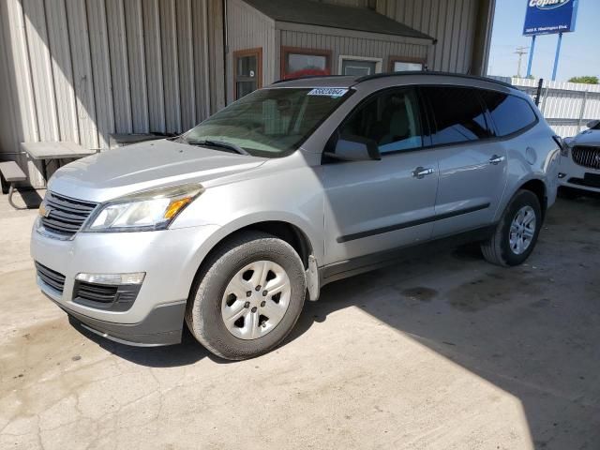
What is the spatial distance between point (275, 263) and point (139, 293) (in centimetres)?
86

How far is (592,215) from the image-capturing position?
773 centimetres

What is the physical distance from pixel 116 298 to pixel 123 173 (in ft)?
2.56

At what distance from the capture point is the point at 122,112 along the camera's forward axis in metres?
8.43

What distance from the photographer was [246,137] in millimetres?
3771

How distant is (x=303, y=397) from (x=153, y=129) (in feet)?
22.8

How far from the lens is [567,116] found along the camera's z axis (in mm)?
15672

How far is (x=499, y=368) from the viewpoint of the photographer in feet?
10.6

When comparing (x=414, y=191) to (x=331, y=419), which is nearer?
(x=331, y=419)

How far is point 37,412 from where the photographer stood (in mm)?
2723

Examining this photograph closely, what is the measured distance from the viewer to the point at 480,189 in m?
4.44

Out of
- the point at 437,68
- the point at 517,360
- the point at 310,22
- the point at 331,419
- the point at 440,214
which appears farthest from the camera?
the point at 437,68

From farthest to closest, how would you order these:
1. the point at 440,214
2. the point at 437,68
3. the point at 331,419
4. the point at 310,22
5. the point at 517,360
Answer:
the point at 437,68 → the point at 310,22 → the point at 440,214 → the point at 517,360 → the point at 331,419

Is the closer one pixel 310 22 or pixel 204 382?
pixel 204 382

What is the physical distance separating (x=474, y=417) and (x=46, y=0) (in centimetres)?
806

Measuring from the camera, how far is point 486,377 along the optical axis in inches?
123

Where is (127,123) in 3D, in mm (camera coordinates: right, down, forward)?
(-2921, -1727, 8508)

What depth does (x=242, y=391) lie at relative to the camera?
9.64 ft

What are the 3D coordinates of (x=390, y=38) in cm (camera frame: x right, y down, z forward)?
(159, -327, 880)

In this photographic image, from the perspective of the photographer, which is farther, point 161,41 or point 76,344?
point 161,41

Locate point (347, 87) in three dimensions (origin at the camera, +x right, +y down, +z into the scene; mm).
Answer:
(357, -1034, 3773)

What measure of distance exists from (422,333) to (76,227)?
8.06 feet

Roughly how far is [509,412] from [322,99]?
8.02ft
